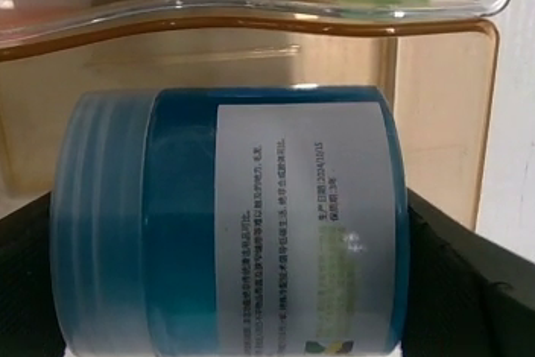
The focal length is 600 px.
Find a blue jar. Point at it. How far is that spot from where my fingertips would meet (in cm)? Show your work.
Where the fingertips would meet: at (236, 190), depth ≈ 14.9 cm
Blue jar: at (233, 225), depth ≈ 10.6 cm
Ahead = object depth − fingertip depth = 10.6 − 14.9 = -4.3 cm
Right of the fingertips ≈ 0.1 cm
Down from the fingertips ≈ 0.1 cm
Distance = √(ahead² + right² + down²) = √((-4.3)² + 0.1² + 0.1²) = 4.3 cm
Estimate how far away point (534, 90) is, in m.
0.233
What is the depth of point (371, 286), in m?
0.109
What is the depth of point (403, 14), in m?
0.162
